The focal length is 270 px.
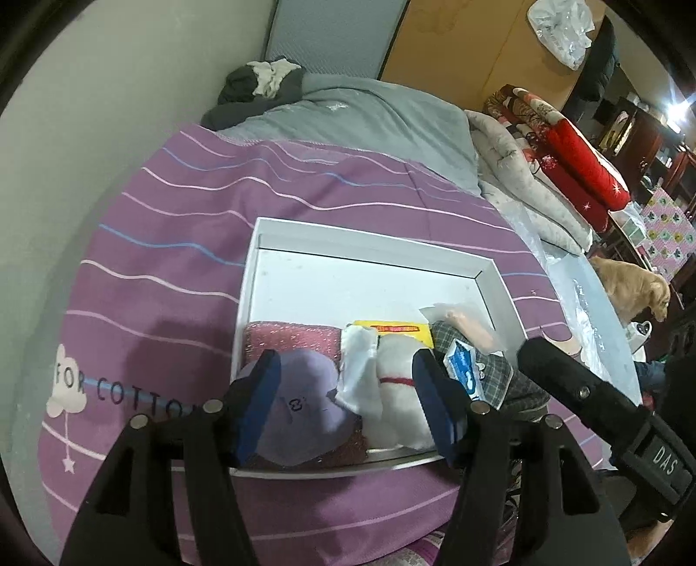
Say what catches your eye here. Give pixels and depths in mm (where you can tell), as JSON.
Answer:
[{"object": "dog", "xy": [635, 291]}, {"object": "white tray", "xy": [370, 243], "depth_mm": 248}, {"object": "grey blanket", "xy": [370, 117], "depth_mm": 516}, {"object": "purple striped bedsheet", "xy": [173, 278], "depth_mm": 167}]

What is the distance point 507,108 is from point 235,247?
3.194ft

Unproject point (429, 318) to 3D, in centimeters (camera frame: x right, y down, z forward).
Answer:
(8.2, 3.0, 24.9)

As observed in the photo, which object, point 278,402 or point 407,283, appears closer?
point 278,402

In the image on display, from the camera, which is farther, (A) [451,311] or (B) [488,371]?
(A) [451,311]

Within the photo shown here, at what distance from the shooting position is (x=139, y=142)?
29.7 centimetres

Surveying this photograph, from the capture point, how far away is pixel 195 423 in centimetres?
6.5

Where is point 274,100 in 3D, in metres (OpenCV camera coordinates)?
(-0.173, -0.462, 0.532)

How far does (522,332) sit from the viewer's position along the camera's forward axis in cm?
22.8

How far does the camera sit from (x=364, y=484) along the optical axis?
0.470 ft

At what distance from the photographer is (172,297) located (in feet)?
0.522

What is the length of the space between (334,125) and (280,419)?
0.511 meters

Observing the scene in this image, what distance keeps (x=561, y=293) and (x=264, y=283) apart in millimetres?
508

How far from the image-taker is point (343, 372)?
15.5 centimetres

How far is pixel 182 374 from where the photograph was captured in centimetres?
13.6

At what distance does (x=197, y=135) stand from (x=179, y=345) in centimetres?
27.0

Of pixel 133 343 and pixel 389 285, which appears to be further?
pixel 389 285

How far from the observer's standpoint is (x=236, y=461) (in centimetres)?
6.1
